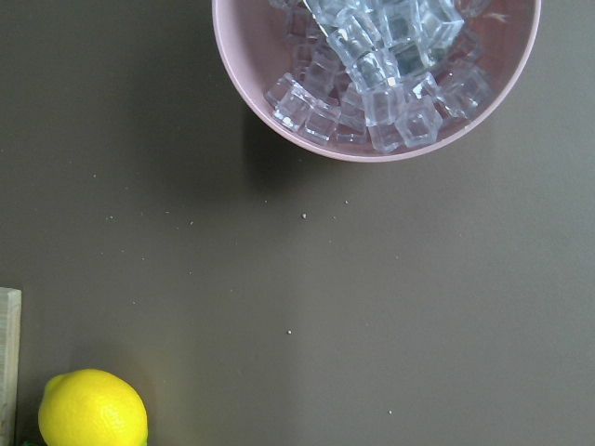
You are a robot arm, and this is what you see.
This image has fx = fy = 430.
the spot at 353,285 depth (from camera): 36 centimeters.
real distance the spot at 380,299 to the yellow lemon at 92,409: 24 centimeters.
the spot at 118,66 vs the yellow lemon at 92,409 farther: The spot at 118,66.
